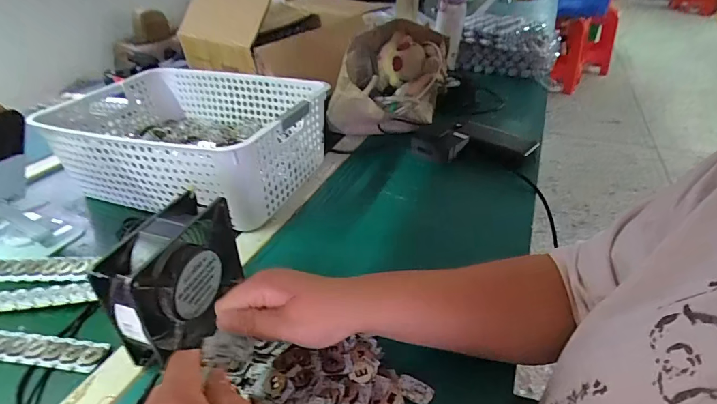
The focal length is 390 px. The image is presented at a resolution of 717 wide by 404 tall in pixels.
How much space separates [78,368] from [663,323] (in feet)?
1.487

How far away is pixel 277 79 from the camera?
0.654 m

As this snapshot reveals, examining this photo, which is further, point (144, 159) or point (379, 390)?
point (144, 159)

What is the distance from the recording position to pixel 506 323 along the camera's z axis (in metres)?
0.327

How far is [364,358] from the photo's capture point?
13.10 inches

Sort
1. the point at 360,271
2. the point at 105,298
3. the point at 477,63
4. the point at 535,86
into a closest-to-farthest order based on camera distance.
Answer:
the point at 105,298 → the point at 360,271 → the point at 535,86 → the point at 477,63

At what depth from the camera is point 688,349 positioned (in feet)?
0.662

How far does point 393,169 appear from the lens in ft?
2.067

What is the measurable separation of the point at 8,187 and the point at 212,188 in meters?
0.290

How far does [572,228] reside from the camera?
1754 mm

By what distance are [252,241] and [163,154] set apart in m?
0.146

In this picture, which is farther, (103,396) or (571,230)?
(571,230)

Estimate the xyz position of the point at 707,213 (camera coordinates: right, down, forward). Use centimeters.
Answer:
(19.7, 0.7, 22.2)

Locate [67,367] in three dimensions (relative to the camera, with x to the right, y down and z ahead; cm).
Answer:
(-26.5, 15.0, 35.8)

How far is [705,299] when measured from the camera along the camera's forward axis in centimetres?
20.4

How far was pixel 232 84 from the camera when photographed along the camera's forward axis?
69.2 cm

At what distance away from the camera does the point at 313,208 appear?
56.1 centimetres

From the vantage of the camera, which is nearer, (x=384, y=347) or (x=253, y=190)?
(x=384, y=347)

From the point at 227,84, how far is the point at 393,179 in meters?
0.344

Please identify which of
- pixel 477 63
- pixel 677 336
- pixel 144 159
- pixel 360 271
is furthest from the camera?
pixel 477 63

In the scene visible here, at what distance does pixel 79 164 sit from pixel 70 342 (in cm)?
27.1

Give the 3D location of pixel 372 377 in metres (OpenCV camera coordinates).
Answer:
(0.011, 0.142, 0.320)

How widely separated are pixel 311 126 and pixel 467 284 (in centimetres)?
35.9
